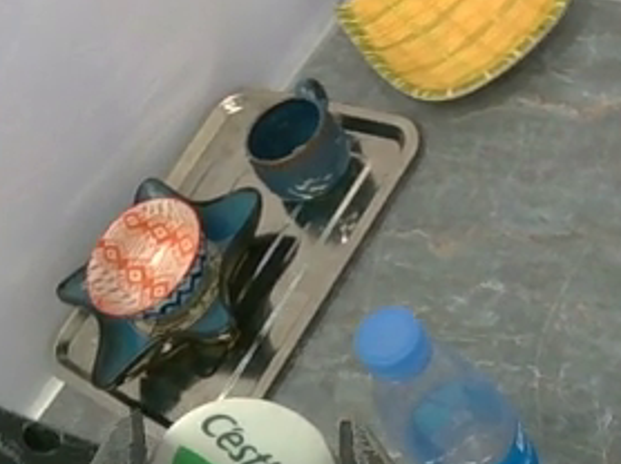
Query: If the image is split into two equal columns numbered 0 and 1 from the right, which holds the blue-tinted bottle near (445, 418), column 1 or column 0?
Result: Column 0.
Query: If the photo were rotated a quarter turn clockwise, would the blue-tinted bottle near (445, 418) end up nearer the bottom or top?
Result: Bottom.
